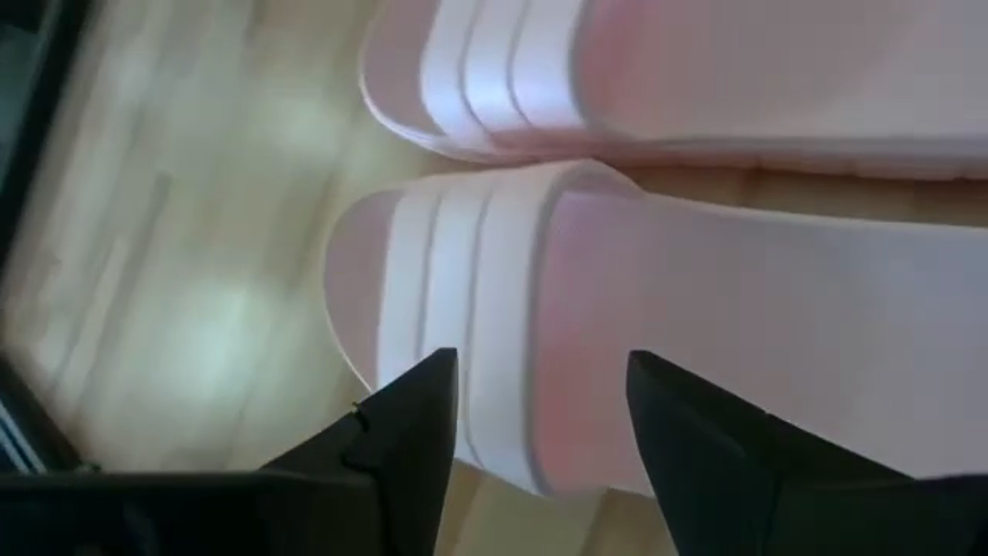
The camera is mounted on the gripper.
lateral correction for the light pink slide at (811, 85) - Right.
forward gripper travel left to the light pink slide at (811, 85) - 8 centimetres.
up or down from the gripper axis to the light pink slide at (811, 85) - Up.
